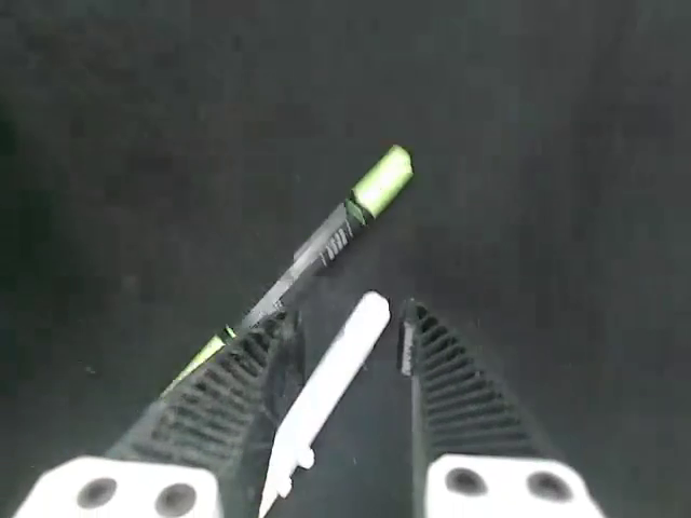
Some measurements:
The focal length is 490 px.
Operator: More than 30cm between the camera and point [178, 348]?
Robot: No.
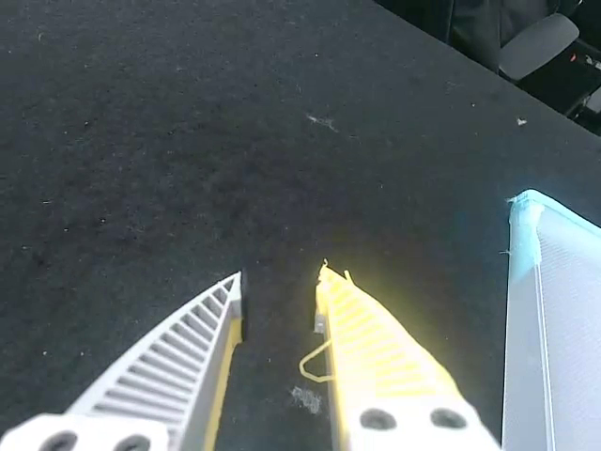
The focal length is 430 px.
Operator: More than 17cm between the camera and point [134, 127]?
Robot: Yes.
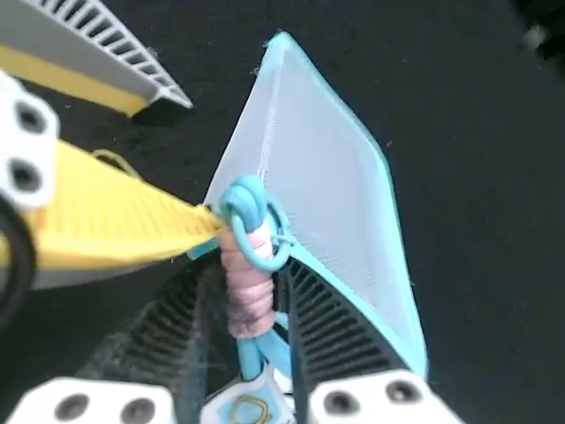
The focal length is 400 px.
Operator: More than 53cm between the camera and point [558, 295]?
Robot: No.
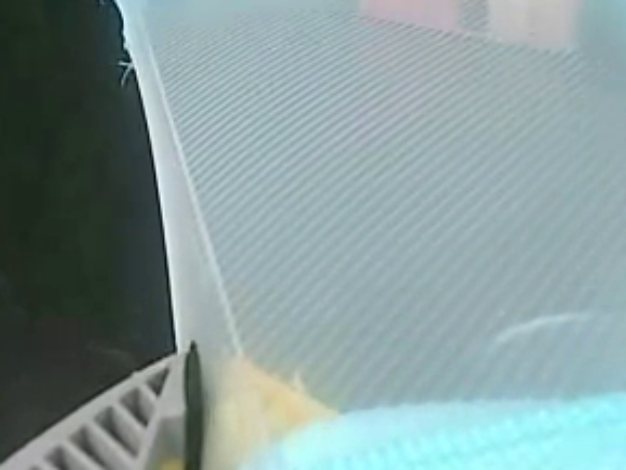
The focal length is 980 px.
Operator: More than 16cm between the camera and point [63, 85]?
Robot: Yes.
